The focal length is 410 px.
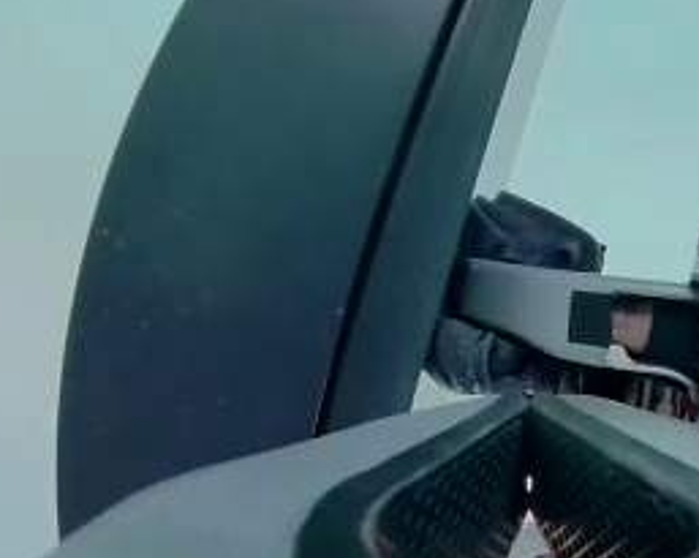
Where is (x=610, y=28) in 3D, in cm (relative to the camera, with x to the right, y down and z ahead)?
(23.4, -24.0, 28.8)

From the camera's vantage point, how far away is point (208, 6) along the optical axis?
4.43 inches

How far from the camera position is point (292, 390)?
0.439 ft

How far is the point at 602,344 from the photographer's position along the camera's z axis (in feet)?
0.406

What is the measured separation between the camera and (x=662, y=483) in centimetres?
5.7

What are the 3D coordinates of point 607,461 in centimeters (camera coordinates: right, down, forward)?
(4.7, 3.9, 6.9)

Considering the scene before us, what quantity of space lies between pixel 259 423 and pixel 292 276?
4.6 cm

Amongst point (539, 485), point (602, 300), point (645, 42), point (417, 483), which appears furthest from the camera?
point (645, 42)

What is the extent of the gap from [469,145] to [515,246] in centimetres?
5.0

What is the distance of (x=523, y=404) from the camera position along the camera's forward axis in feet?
0.320

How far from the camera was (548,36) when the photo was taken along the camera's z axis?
292mm

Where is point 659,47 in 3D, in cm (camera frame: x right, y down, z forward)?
(30.2, -23.7, 29.2)

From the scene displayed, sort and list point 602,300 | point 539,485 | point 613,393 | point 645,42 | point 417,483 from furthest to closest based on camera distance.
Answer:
point 645,42 → point 613,393 → point 602,300 → point 539,485 → point 417,483

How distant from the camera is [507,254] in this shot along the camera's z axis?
0.561 ft

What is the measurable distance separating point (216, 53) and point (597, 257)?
16.3cm

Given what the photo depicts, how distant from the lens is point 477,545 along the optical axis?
0.092m

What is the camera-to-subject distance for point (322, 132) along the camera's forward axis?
12.3 centimetres

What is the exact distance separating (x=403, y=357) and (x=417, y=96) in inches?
3.81

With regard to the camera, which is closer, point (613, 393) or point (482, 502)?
point (482, 502)

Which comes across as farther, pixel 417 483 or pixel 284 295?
pixel 284 295

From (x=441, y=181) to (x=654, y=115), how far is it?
33.4cm

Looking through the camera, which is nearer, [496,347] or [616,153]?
[496,347]

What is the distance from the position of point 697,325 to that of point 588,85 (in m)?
0.300
